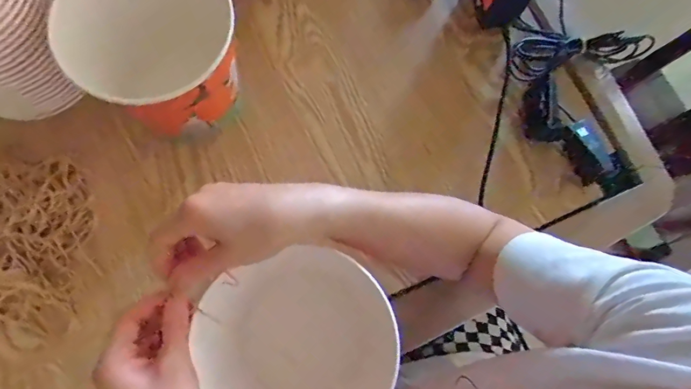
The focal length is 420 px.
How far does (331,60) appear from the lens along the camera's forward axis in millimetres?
522

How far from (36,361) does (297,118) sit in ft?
1.242

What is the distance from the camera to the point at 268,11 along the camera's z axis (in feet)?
1.770

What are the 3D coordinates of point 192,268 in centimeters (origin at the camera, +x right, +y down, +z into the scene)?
(-11.2, 5.4, 30.8)

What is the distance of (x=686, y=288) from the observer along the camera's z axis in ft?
0.854

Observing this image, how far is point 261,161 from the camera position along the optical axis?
495mm

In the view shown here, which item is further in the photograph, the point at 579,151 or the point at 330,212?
the point at 579,151

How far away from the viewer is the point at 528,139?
52.1 centimetres

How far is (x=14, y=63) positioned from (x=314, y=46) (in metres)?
0.322

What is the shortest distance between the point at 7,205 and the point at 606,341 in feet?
1.767

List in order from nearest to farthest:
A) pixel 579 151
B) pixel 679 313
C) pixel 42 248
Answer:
pixel 679 313, pixel 42 248, pixel 579 151

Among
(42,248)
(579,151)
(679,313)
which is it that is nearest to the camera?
(679,313)

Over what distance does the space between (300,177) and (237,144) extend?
86mm

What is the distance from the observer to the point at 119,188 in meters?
0.476

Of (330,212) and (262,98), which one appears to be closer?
(330,212)

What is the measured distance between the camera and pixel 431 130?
0.495 m

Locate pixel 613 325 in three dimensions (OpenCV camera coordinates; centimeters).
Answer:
(17.0, 8.3, 26.7)

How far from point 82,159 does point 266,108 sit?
21.4 cm

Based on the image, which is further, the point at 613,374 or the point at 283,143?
the point at 283,143

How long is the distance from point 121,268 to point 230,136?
0.621 feet

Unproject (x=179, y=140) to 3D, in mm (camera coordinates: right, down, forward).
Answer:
(-195, -63, 492)

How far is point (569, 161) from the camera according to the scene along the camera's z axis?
514mm

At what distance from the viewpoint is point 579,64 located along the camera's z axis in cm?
53.2
